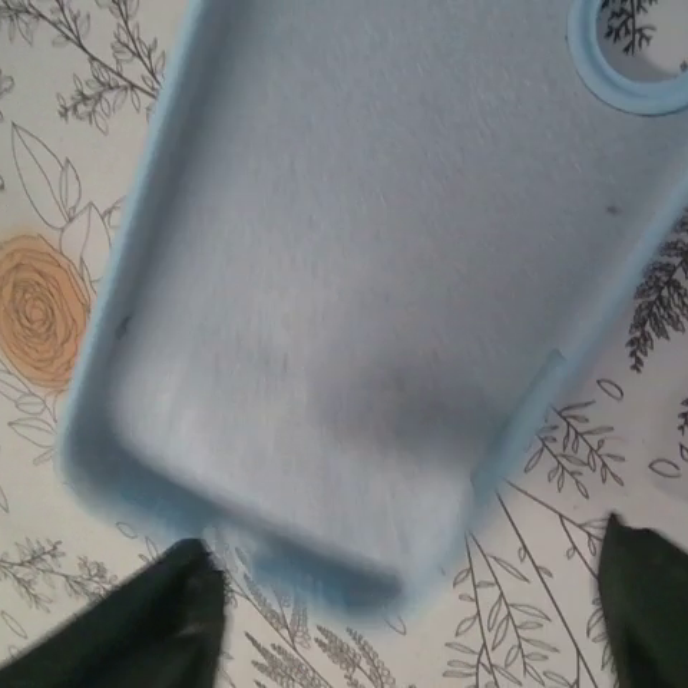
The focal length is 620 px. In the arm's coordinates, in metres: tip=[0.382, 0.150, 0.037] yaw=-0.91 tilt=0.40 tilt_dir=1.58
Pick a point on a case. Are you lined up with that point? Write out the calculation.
Case: at (373, 273)
Going straight down, the gripper lands at: (469, 494)
Gap right in the picture ~ -0.019 m
Gap up in the picture ~ 0.043 m
Picture right, in the arm's axes = (cos(yaw), sin(yaw)) = (cos(-0.91), sin(-0.91)) = (0.614, -0.790)
Picture up, in the arm's axes = (-sin(yaw), cos(yaw)) = (0.790, 0.614)
Move = gap right * picture right + gap up * picture up = -0.019 * (0.614, -0.790) + 0.043 * (0.790, 0.614) = (0.022, 0.041) m
Goal = tip + move = (0.382, 0.150) + (0.022, 0.041) = (0.404, 0.191) m
Distance to move = sqrt(0.022**2 + 0.041**2) = 0.047 m
Lined up (within 0.02 m)? 0.047 >= 0.02, so no
